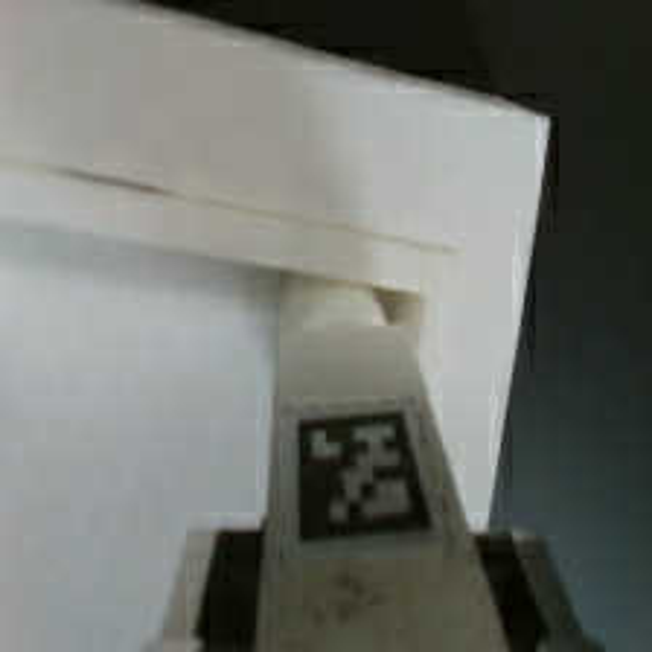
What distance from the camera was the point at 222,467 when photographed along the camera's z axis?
0.490 ft

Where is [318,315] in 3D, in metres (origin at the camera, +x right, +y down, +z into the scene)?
(-0.003, -0.001, 0.111)

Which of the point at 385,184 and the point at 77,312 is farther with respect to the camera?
the point at 77,312

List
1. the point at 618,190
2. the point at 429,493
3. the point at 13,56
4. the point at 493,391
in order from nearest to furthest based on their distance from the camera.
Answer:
the point at 429,493, the point at 13,56, the point at 493,391, the point at 618,190

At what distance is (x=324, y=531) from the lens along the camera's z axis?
0.219 ft

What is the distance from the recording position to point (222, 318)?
0.139m

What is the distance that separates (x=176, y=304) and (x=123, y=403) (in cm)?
2.4

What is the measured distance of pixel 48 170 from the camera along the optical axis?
100mm

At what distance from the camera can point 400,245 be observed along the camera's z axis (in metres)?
0.114

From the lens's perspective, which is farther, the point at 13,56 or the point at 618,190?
the point at 618,190

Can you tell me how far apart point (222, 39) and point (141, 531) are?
0.317 ft

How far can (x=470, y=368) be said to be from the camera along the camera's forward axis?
123 millimetres

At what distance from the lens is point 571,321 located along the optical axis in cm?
15.8

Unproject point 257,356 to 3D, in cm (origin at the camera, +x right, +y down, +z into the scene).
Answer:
(-2.3, 0.6, 14.3)

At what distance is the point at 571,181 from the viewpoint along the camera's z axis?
14.7cm

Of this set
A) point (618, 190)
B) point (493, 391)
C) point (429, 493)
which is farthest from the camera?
point (618, 190)

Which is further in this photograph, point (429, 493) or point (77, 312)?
point (77, 312)

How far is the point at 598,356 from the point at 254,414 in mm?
120

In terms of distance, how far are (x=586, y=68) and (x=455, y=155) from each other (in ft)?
0.196

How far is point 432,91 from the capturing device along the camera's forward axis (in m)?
0.108

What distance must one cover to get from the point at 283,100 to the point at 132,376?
72 millimetres

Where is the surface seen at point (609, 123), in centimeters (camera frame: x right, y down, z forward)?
(8.8, -3.5, 14.5)
